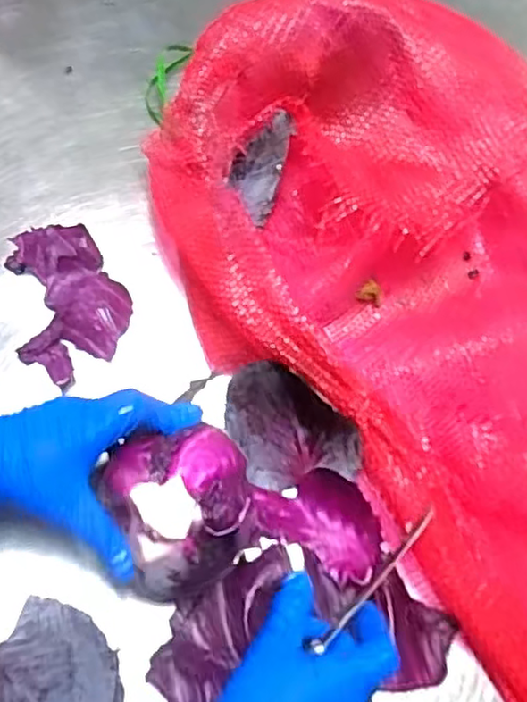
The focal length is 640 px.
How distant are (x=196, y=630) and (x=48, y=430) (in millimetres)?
175

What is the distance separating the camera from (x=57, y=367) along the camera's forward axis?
0.54 meters

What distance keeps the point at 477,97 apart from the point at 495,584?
0.40 metres

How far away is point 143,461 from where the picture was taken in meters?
0.42

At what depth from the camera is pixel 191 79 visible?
1.843 feet

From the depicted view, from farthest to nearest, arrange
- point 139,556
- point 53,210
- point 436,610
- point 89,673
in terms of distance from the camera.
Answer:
point 53,210 > point 436,610 > point 89,673 > point 139,556

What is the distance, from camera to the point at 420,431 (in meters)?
0.54

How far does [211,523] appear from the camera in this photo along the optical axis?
41.7cm

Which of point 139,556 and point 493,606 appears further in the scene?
point 493,606

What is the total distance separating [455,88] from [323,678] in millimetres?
490

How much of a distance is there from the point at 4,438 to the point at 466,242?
45.7 cm

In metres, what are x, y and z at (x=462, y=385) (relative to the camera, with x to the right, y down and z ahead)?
(0.155, 0.021, 0.567)

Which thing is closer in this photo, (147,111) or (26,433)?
(26,433)

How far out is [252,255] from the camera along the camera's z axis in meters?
0.53

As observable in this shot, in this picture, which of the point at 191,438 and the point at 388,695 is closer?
the point at 191,438

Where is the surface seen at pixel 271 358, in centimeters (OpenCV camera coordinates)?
(0.3, 0.2, 52.1)

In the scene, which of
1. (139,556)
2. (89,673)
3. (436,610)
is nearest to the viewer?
(139,556)

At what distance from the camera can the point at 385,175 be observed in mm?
620

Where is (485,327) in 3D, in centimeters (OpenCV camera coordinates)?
(18.0, -2.6, 58.2)

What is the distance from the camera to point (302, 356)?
0.52 meters

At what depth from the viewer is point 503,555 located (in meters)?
0.51

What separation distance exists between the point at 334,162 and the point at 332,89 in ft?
0.35

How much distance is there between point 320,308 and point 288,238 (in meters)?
0.09
